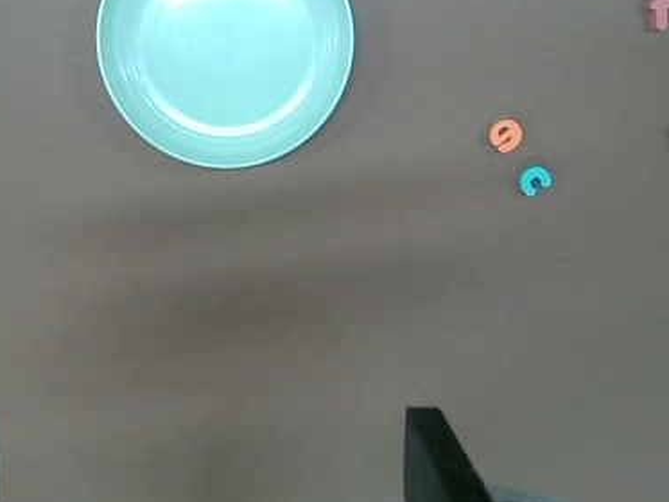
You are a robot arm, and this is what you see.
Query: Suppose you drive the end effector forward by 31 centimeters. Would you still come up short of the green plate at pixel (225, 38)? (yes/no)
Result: yes
